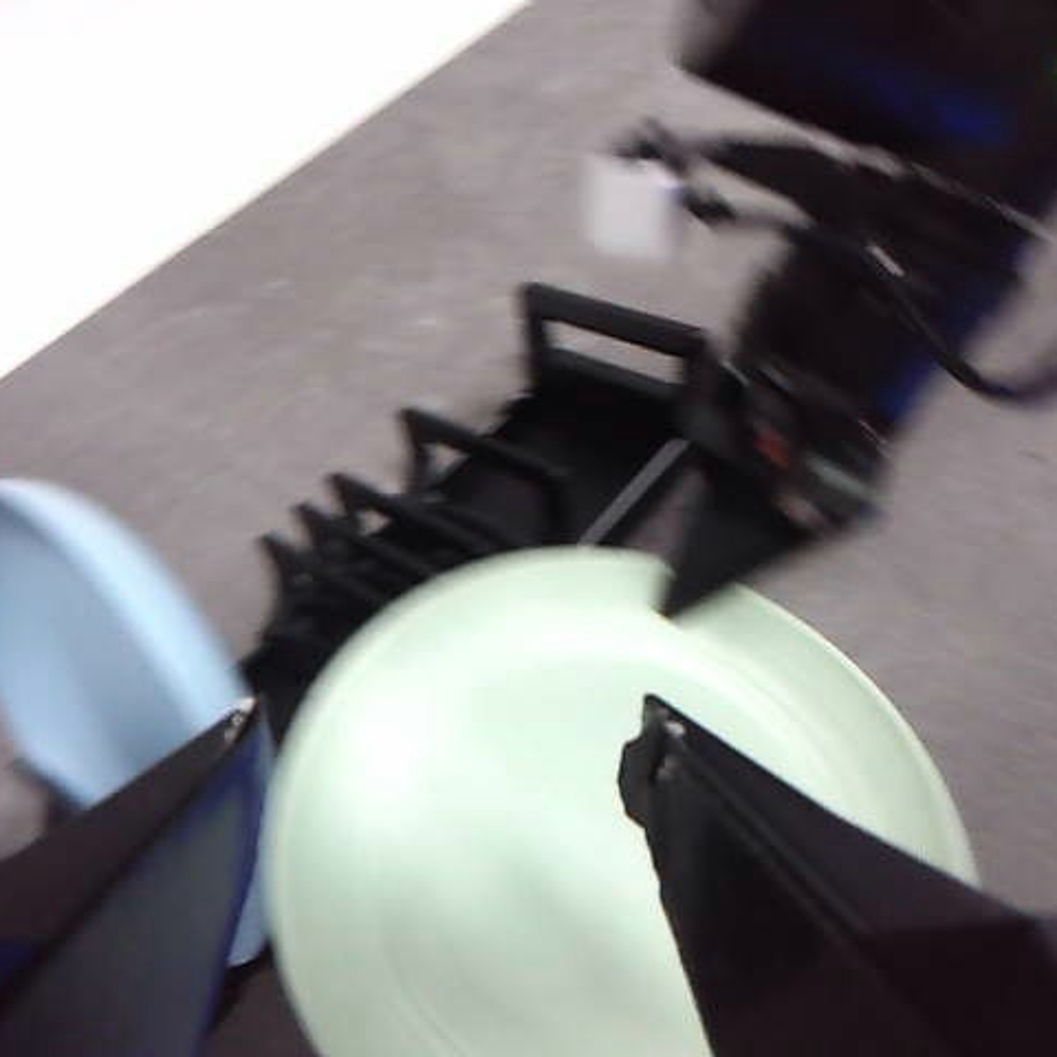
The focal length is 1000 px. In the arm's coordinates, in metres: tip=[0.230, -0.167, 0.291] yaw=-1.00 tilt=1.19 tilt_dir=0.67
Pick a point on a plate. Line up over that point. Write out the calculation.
Plate: at (463, 903)
Going straight down, the gripper lands: below the image
Offset right in the image ~ -0.040 m
Offset up in the image ~ 0.061 m
Image right, in the arm's axes = (cos(yaw), sin(yaw)) = (cos(-1.00), sin(-1.00)) = (0.540, -0.841)
Image up, in the arm's axes = (-sin(yaw), cos(yaw)) = (0.841, 0.540)
Move = offset right * image right + offset up * image up = -0.040 * (0.540, -0.841) + 0.061 * (0.841, 0.540) = (0.030, 0.067) m
New position = tip + move = (0.230, -0.167) + (0.030, 0.067) = (0.260, -0.100) m
Length of the move = sqrt(0.030**2 + 0.067**2) = 0.073 m
Lined up before the move (within 0.02 m)? 0.073 >= 0.02, so no
